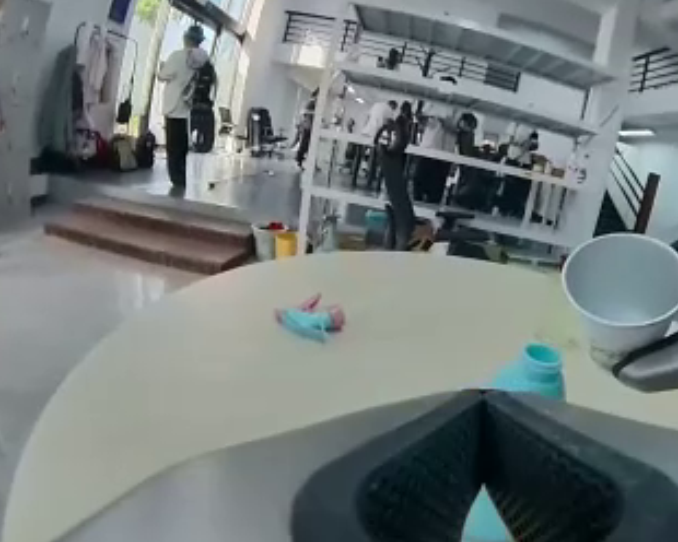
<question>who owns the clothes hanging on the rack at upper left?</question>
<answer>can't tell from the photo</answer>
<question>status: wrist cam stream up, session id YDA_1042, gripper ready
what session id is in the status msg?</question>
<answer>YDA_1042</answer>
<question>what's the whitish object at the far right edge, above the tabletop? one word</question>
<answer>cup</answer>
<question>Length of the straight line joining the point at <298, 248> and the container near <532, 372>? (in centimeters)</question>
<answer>212</answer>
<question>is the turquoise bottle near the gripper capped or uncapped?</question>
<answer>uncapped</answer>
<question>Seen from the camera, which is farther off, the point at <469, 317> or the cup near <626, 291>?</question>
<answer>point at <469, 317></answer>
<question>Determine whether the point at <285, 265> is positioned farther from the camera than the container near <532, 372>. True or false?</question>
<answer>true</answer>
